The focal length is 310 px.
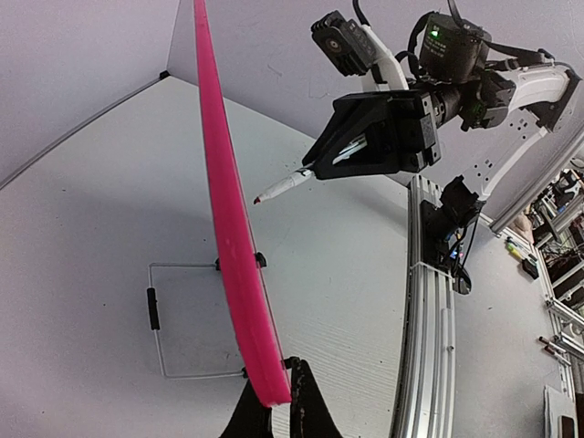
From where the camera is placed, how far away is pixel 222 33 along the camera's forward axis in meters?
0.680

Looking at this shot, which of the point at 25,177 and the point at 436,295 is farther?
the point at 436,295

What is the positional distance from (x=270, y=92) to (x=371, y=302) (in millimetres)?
549

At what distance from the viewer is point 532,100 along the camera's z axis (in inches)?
12.15

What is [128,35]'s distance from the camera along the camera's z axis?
1.805 feet

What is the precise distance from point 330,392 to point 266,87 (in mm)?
676

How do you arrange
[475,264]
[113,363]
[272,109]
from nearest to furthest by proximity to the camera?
[113,363] < [475,264] < [272,109]

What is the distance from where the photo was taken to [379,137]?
0.799 feet

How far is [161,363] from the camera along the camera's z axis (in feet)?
1.054

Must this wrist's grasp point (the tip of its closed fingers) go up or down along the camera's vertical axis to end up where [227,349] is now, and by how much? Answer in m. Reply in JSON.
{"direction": "down", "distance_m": 0.120}

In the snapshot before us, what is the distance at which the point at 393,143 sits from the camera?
24.2 cm

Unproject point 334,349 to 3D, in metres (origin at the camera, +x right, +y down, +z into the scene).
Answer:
(0.071, 0.192, 0.408)

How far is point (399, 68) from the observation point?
0.232 m

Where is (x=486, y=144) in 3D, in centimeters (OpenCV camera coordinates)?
(51.1, -17.3, 65.8)

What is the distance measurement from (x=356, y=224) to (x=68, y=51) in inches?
25.45

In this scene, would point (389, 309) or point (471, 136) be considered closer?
point (389, 309)

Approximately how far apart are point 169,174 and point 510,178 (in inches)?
32.83

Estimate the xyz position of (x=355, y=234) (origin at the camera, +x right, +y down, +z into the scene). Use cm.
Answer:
(13.5, 4.1, 57.7)

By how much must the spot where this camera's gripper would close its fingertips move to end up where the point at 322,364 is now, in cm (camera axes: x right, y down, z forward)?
(5.2, 15.4, 29.4)

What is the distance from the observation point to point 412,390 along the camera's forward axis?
386 millimetres

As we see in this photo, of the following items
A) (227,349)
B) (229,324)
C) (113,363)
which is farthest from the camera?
(229,324)

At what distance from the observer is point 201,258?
0.437 meters

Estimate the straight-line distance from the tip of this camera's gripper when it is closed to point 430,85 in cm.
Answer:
28.4

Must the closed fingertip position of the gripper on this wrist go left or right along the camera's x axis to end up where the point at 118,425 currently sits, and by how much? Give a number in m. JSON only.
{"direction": "left", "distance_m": 0.184}

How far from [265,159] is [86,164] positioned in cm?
35.6

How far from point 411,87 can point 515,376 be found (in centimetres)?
60.7
